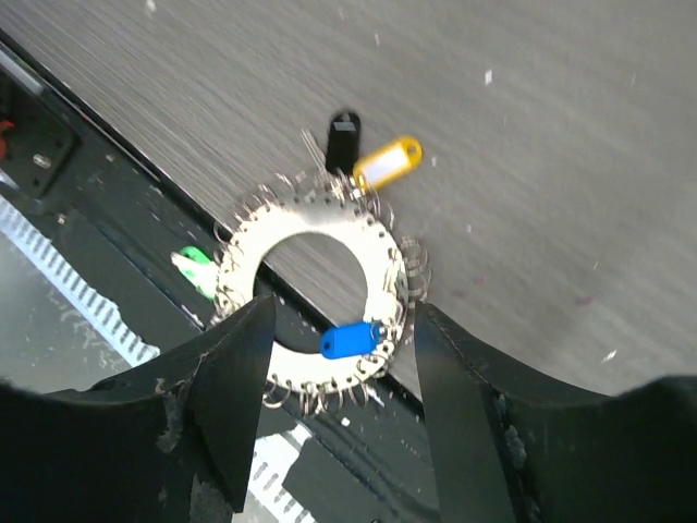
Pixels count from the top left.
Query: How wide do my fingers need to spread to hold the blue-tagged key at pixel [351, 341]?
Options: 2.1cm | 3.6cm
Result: 2.1cm
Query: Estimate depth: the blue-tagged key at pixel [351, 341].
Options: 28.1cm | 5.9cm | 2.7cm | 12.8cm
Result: 28.1cm
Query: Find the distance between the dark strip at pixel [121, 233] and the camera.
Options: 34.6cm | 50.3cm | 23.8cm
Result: 34.6cm
